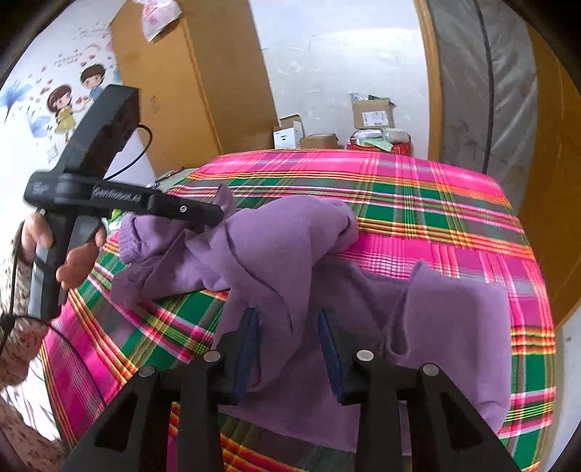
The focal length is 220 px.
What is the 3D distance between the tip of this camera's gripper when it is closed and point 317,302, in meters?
0.056

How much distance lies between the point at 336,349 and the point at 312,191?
306mm

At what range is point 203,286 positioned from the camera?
0.233 metres

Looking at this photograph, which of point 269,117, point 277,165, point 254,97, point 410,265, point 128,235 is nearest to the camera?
point 410,265

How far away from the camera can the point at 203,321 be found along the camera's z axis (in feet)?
0.673

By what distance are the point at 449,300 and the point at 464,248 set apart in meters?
0.120

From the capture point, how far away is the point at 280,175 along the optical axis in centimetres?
42.4

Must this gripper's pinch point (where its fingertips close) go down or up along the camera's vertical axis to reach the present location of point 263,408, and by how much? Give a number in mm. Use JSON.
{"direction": "down", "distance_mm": 70}

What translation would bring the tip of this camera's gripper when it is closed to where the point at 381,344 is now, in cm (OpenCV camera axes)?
(6.5, 2.6, 0.9)

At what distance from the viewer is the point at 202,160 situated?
3.527 ft

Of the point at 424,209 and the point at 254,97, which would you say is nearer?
the point at 424,209

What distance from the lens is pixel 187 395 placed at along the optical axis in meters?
0.055

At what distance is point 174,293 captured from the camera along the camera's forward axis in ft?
0.772

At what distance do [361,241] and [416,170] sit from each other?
0.820ft

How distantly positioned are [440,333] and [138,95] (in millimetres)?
296

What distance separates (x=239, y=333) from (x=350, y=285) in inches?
4.84

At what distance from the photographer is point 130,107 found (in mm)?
119

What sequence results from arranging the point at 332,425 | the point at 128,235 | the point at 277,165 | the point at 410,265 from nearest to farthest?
the point at 332,425, the point at 410,265, the point at 128,235, the point at 277,165

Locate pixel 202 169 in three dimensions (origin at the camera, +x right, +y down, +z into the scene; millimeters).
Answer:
(-237, -236, 553)

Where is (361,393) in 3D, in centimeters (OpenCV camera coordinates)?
(2.5, 4.7, 6.3)

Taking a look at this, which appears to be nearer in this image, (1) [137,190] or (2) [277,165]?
(1) [137,190]

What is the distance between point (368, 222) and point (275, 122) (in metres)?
1.326

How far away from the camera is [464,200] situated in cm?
27.0

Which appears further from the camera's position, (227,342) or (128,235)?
(128,235)

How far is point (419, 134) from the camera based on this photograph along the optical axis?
923 millimetres

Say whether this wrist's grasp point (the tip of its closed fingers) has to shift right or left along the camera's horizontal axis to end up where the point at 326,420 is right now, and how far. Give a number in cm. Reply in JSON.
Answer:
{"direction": "right", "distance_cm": 2.4}

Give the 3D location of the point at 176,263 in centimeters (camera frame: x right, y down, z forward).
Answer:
(-12.7, 0.9, 23.2)
